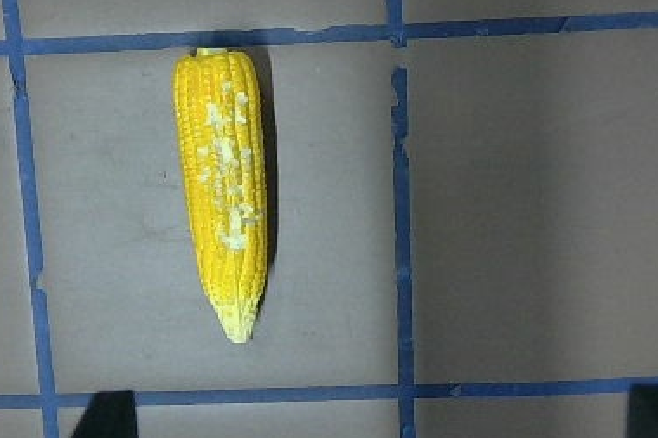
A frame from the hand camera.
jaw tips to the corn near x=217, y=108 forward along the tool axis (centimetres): 29.9
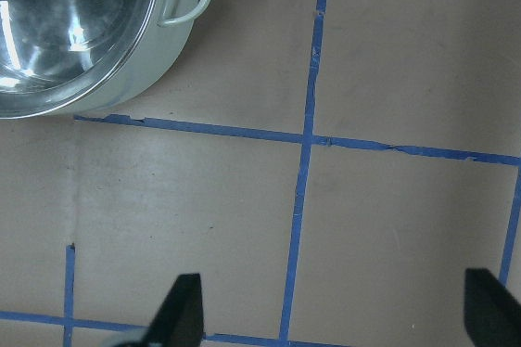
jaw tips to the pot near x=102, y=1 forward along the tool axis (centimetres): 25.3
